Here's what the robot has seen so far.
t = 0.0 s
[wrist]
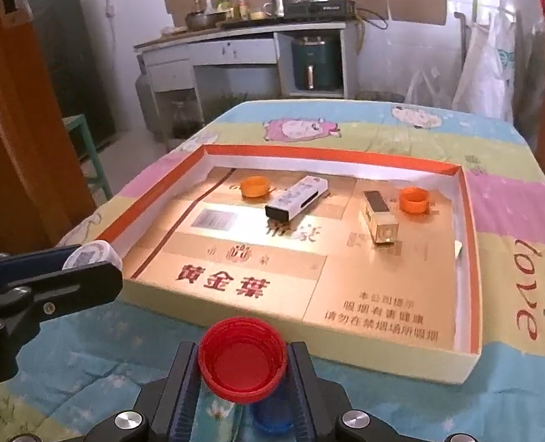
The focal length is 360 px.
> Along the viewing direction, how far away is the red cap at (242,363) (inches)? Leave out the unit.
4.5
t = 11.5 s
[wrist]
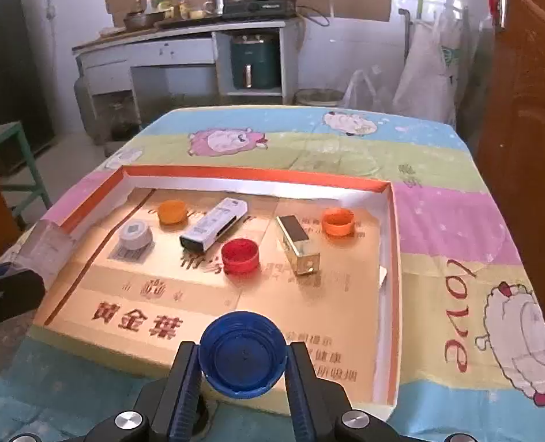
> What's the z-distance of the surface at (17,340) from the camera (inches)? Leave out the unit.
5.0
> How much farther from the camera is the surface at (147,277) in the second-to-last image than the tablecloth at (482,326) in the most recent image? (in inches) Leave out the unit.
2.1
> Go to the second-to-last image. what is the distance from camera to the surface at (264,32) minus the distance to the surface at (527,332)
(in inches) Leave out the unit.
54.2
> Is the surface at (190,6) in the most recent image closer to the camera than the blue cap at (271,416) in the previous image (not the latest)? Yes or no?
no
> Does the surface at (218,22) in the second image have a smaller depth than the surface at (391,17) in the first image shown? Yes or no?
yes
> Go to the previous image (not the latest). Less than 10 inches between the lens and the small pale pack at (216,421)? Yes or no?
yes
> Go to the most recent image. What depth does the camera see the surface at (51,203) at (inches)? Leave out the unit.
62.0
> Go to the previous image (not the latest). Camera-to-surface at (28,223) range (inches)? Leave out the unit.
12.6
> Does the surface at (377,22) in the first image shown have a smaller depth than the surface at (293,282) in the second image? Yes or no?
no
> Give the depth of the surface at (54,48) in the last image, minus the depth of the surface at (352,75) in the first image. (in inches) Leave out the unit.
19.7
